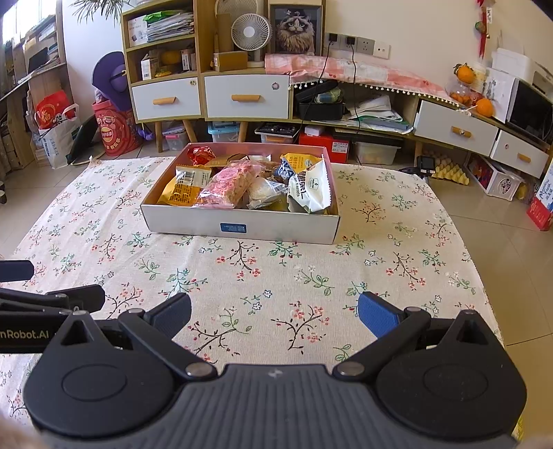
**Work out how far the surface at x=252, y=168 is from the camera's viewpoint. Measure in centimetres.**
32.8

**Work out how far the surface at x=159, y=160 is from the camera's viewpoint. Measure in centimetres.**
49.6

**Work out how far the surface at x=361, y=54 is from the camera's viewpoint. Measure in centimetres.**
99.6

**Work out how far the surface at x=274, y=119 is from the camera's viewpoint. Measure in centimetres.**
104.7

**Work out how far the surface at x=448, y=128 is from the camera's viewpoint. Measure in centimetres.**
88.7

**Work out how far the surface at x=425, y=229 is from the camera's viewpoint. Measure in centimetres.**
34.8

